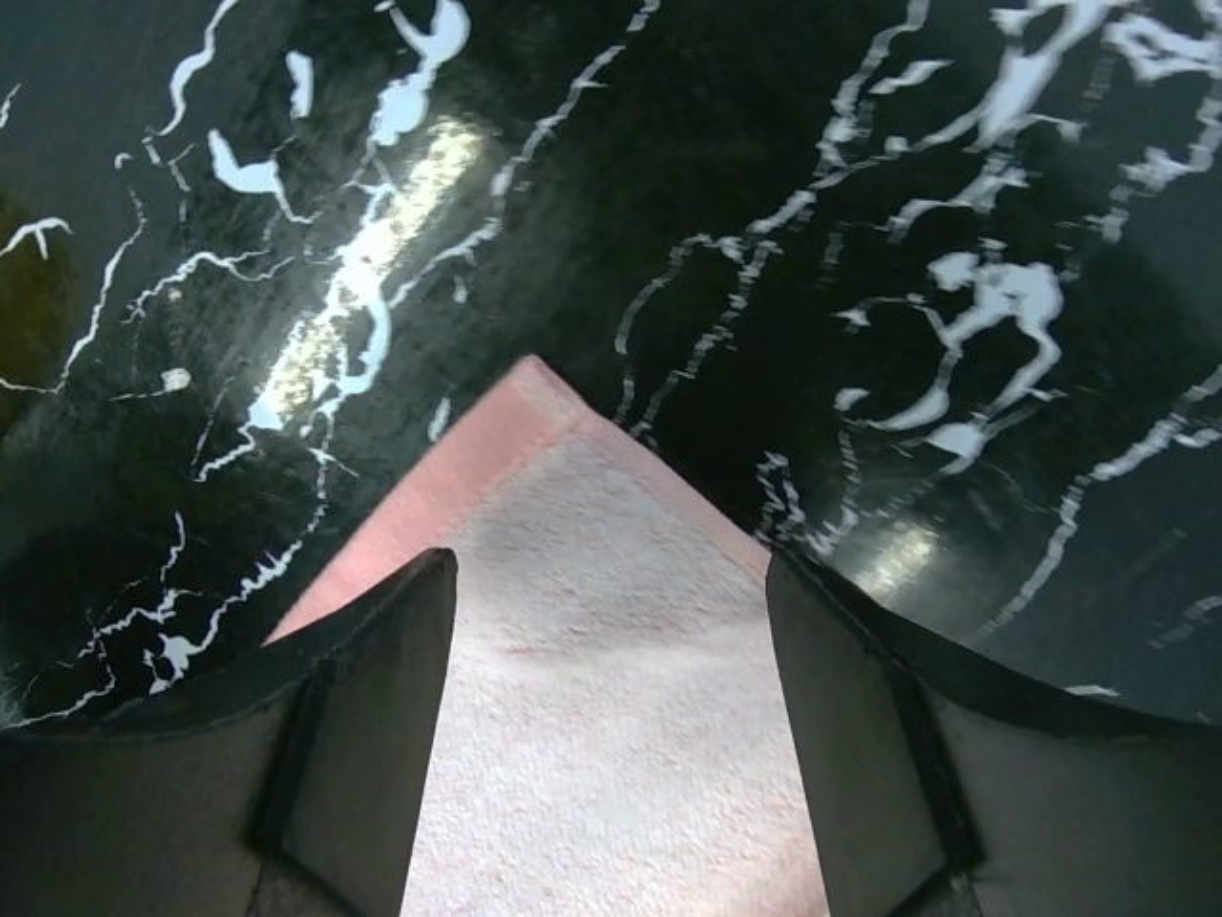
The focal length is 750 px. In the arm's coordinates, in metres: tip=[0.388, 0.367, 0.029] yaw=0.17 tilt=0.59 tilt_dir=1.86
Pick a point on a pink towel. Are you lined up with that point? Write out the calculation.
Pink towel: pixel (613, 772)
Where the gripper would land: (615, 539)
Gap right in the image ~ -0.001 m
Gap up in the image ~ -0.062 m
Image right, in the arm's axes = (cos(yaw), sin(yaw)) = (cos(0.17), sin(0.17)) = (0.986, 0.169)
Image up, in the arm's axes = (-sin(yaw), cos(yaw)) = (-0.169, 0.986)
Move = gap right * image right + gap up * image up = -0.001 * (0.986, 0.169) + (-0.062) * (-0.169, 0.986) = (0.009, -0.061) m
New position = tip + move = (0.388, 0.367) + (0.009, -0.061) = (0.397, 0.306) m
Distance to move = sqrt(0.009**2 + (-0.061)**2) = 0.062 m
Lined up (within 0.02 m)? 0.062 >= 0.02, so no
